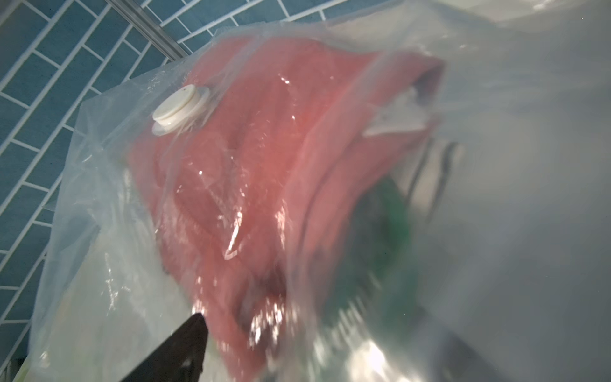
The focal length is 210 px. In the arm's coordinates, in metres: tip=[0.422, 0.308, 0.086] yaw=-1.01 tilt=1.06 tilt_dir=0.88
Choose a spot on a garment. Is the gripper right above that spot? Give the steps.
Garment: pixel (251, 186)
Where the gripper would land: (357, 321)
Error right in the picture ~ -0.029 m
Error up in the picture ~ 0.063 m
Picture right, in the arm's axes = (cos(yaw), sin(yaw)) = (cos(-1.01), sin(-1.01)) = (0.532, -0.847)
Picture up, in the arm's axes = (-sin(yaw), cos(yaw)) = (0.847, 0.532)
Move = error right * picture right + error up * picture up = -0.029 * (0.532, -0.847) + 0.063 * (0.847, 0.532) = (0.038, 0.058) m
New position = tip + move = (0.422, 0.308) + (0.038, 0.058) = (0.460, 0.366) m
Distance to move = sqrt(0.038**2 + 0.058**2) = 0.069 m
Lined up (within 0.02 m)? 0.069 >= 0.02, so no
